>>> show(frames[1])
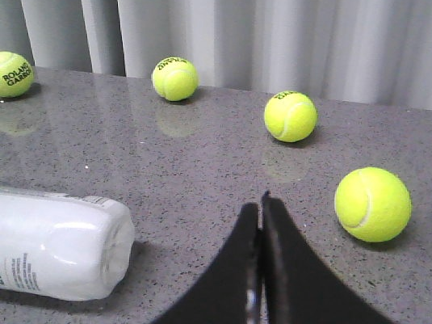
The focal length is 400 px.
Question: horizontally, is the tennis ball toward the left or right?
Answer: right

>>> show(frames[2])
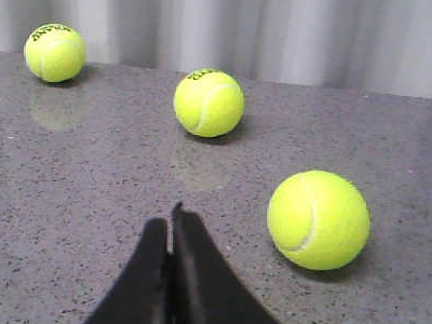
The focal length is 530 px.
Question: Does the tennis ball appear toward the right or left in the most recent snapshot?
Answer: right

